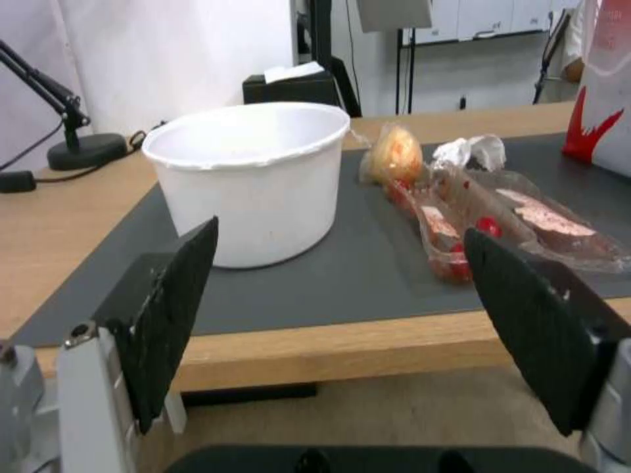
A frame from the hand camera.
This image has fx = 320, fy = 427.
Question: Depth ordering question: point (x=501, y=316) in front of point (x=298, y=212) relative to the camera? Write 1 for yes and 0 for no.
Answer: 1

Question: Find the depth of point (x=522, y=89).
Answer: 3.037 metres

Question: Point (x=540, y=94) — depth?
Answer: 2.112 metres

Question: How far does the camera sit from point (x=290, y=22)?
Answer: 0.778 metres

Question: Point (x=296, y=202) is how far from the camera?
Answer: 0.300 metres

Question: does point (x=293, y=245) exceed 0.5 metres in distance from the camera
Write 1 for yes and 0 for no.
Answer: 0

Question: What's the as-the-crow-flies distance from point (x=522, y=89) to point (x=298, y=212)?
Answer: 3.539 metres

